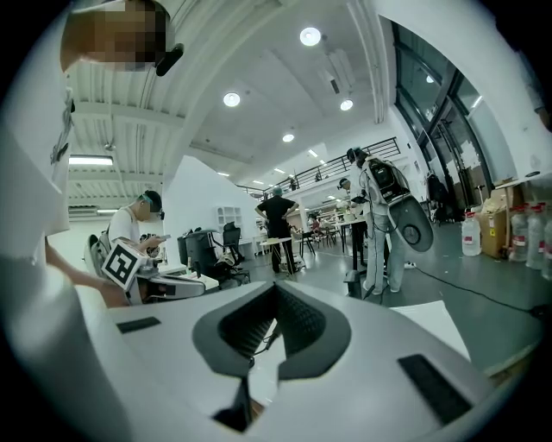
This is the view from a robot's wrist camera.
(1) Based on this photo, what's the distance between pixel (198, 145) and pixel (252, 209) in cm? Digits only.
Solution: 459
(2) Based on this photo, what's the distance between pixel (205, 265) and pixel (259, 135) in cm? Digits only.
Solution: 650
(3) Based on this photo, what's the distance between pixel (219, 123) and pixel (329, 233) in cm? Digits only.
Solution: 646
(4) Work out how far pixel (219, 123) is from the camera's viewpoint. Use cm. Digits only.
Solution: 473
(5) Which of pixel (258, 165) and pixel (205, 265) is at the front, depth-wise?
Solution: pixel (205, 265)
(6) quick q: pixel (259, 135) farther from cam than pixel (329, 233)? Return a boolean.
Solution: True
